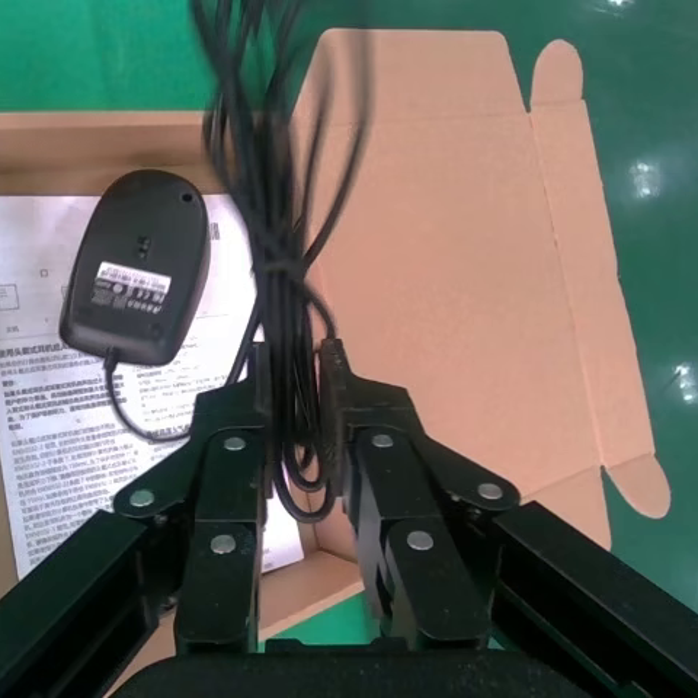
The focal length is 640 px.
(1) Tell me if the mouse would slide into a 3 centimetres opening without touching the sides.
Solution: nope
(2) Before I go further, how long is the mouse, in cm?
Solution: roughly 9.4 centimetres
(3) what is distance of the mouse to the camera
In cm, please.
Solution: roughly 29.0 centimetres
